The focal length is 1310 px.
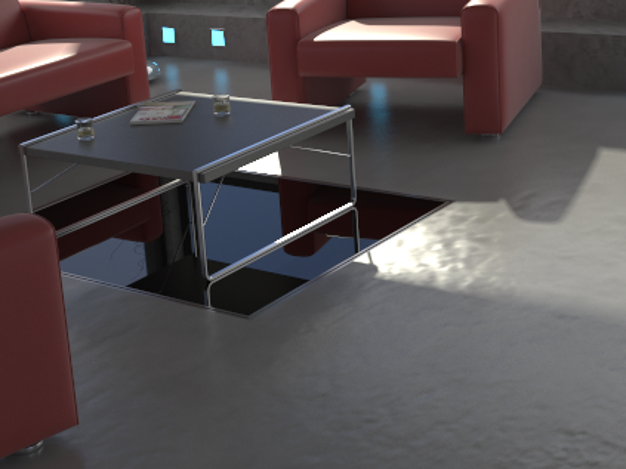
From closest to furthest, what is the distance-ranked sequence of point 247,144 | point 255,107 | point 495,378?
point 495,378, point 247,144, point 255,107

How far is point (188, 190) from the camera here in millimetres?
5990

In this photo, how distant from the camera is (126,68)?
6844mm

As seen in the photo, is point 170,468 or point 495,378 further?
point 495,378

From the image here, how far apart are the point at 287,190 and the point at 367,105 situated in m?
1.50

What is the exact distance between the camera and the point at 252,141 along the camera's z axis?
201 inches

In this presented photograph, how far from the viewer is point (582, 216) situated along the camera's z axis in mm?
5347

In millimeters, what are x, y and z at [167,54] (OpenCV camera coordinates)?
(-991, -1241, 8946)

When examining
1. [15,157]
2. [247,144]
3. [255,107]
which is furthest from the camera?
[15,157]

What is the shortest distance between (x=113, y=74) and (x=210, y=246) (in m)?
1.86

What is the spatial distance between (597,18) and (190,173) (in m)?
3.59

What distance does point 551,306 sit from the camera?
14.8 ft

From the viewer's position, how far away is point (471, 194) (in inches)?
224

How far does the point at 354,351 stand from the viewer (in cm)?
426

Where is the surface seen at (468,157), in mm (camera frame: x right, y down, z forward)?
(710, -360, 6207)

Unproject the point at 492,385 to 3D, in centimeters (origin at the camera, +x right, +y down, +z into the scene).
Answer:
(52, 44, 399)

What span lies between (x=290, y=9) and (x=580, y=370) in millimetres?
3043

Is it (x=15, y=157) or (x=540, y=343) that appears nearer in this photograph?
(x=540, y=343)

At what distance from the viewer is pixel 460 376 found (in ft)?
13.3

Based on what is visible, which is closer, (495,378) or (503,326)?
(495,378)

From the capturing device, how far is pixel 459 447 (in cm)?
365

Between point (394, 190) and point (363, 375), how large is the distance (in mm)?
1838

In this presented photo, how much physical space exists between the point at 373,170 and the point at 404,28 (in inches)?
34.6
